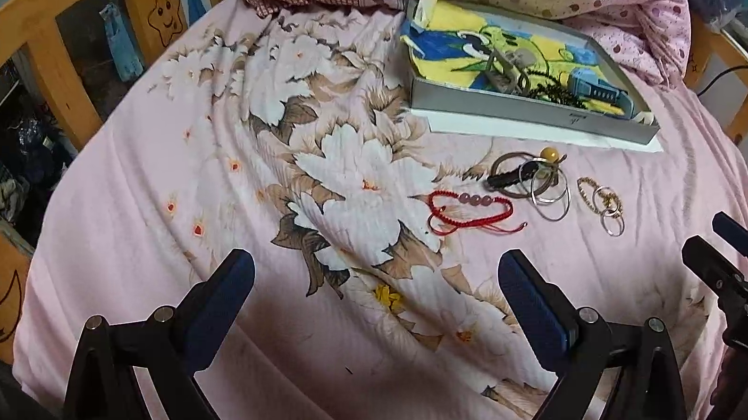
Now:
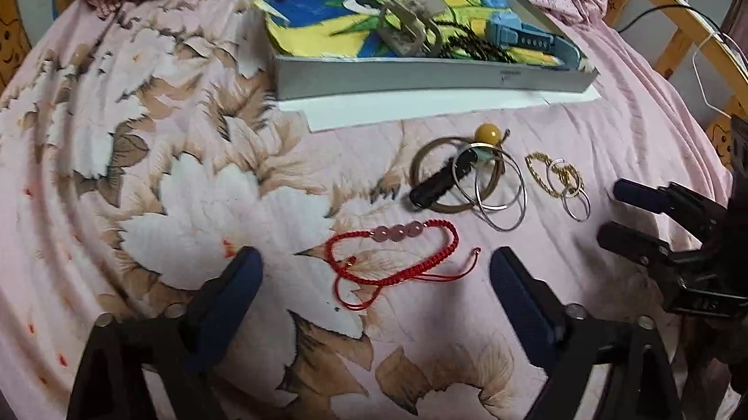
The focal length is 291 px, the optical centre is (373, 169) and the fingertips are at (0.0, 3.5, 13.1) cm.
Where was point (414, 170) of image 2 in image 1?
[493, 167]
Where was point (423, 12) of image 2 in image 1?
[518, 62]
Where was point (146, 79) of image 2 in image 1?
[312, 72]
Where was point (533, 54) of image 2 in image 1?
[603, 105]
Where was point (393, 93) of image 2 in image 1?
[490, 118]
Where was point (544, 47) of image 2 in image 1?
[611, 99]
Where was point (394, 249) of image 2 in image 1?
[470, 209]
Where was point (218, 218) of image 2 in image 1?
[362, 166]
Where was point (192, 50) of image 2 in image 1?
[348, 60]
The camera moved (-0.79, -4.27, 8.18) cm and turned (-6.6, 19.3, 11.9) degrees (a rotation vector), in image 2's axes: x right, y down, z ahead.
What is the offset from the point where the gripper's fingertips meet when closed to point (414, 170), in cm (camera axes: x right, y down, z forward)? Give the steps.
In image 1: (493, 167)
Lens distortion: small
Without the rotation = (493, 167) rotated by (6.6, -19.3, -11.9) degrees = (384, 121)
Shift in y = 121 - 170 = -49 px
Pixels from centre = 121 - 169 = -48 px
Depth = (focal length × move down - pixels from centre × move ahead) / shift = (291 × (-4.27) - (-48) × 8.18) / (-49) = (-1242.57 - (-392.64)) / (-49) = -849.93 / (-49) = 17.3 cm
Right of the camera = (x - centre x) × depth / focal length = (414 - 373) × 17.3 / 291 = 2.4 cm
Down from the camera = (y - centre y) × depth / focal length = (170 - 169) × 17.3 / 291 = 0.1 cm
From the fingertips = (right, down, depth) - fingertips = (2.4, 0.1, 17.3) - (0.0, 3.5, 13.1) = (2.4, -3.4, 4.2) cm
Between the fingers? no
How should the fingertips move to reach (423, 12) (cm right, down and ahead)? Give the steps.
In image 1: (518, 62)
Lens distortion: too large to triangulate
Depth ≈ 20.5 cm
Right of the camera ≈ 4.0 cm
Down from the camera ≈ -12.6 cm
From the fingertips = (right, down, depth) - fingertips = (4.0, -12.6, 20.5) - (0.0, 3.5, 13.1) = (4.0, -16.1, 7.4) cm
Between the fingers? no
